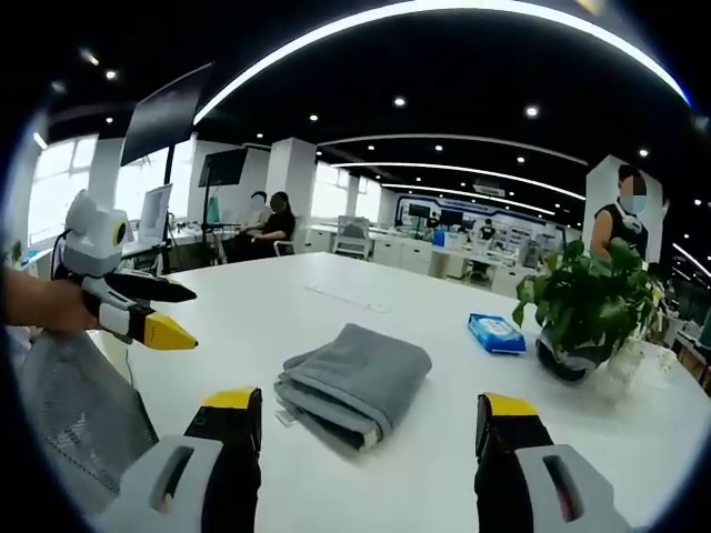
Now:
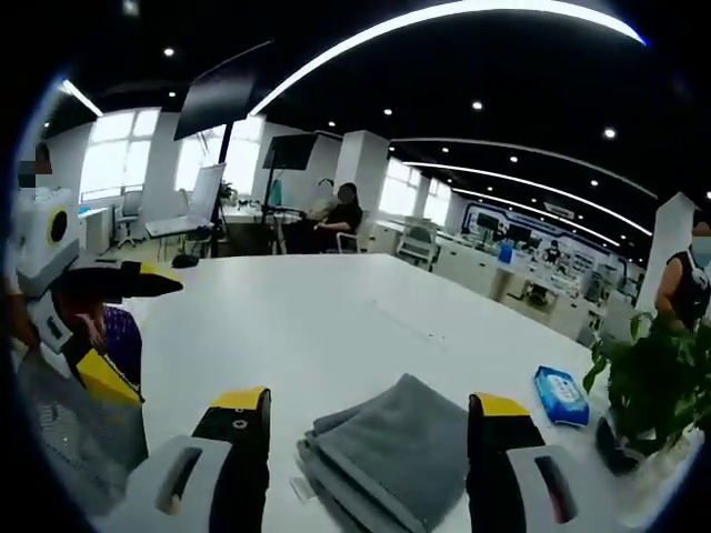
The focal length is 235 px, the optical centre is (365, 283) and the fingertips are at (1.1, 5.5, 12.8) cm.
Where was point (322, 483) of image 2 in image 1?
[297, 404]
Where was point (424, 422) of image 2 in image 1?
[369, 351]
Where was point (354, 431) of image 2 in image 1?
[316, 363]
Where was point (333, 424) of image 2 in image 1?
[298, 362]
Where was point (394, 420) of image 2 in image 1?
[345, 353]
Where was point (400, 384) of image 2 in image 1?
[345, 331]
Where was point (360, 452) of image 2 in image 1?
[323, 375]
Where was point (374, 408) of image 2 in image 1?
[328, 347]
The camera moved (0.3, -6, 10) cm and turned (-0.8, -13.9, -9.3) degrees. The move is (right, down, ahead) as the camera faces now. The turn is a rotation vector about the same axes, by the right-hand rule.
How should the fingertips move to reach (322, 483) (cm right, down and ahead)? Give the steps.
Match in image 1: (297, 404)
Lens distortion: too large to triangulate
Depth by eye ≈ 16.6 cm
Right of the camera ≈ -4.2 cm
Down from the camera ≈ 19.7 cm
From the fingertips = (right, down, depth) - fingertips = (-4.2, 19.7, 16.6) - (1.1, 5.5, 12.8) = (-5.3, 14.2, 3.8) cm
Between the fingers? no
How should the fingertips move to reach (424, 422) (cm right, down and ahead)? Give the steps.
Match in image 1: (369, 351)
Lens distortion: too large to triangulate
Depth by eye ≈ 23.6 cm
Right of the camera ≈ 7.0 cm
Down from the camera ≈ 16.3 cm
From the fingertips = (right, down, depth) - fingertips = (7.0, 16.3, 23.6) - (1.1, 5.5, 12.8) = (5.9, 10.8, 10.8) cm
Between the fingers? no
